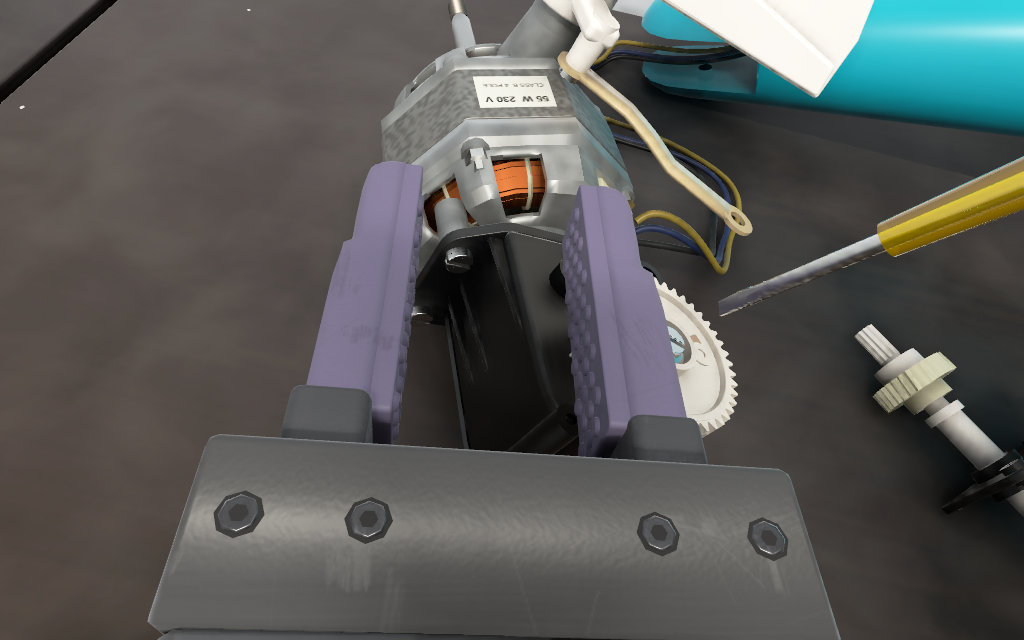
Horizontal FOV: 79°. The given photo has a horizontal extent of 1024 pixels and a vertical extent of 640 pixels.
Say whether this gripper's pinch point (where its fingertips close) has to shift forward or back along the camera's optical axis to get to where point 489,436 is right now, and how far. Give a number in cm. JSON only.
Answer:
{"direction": "forward", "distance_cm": 2.1}

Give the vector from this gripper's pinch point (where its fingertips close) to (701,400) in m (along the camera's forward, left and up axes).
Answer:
(0.001, -0.043, -0.040)

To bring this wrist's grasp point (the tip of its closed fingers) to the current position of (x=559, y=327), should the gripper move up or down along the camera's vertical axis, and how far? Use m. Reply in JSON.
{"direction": "down", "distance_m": 0.025}

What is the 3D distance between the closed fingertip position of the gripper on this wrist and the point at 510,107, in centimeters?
5.7

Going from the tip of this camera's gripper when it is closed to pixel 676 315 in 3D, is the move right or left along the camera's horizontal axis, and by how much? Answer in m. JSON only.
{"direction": "right", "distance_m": 0.041}

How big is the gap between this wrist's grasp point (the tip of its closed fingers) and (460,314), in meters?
0.049

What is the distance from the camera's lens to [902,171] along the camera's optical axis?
0.301 meters

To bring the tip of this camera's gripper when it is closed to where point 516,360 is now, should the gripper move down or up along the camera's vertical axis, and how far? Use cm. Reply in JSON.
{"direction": "down", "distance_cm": 3.3}

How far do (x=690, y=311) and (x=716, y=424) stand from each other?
0.029 metres

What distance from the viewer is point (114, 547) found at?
0.548 feet

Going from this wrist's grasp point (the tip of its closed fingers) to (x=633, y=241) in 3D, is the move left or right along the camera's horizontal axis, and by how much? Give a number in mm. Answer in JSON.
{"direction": "right", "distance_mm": 26}

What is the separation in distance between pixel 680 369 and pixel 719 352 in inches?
0.72

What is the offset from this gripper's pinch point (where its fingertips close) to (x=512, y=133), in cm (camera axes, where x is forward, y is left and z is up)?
(3.9, -0.3, 2.7)

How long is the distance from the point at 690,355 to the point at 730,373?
1.3 centimetres

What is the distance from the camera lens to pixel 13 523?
0.549 feet

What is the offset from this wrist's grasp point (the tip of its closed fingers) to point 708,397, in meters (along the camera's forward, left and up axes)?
(0.003, -0.045, -0.040)

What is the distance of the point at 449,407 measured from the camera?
20.2 centimetres

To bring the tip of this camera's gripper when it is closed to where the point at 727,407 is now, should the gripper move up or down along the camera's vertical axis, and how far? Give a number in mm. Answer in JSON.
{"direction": "down", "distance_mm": 42}

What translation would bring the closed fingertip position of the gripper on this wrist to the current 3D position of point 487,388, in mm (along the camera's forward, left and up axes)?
(25, 3, -41)

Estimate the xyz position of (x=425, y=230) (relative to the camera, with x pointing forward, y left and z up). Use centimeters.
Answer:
(16.9, 2.4, 2.4)
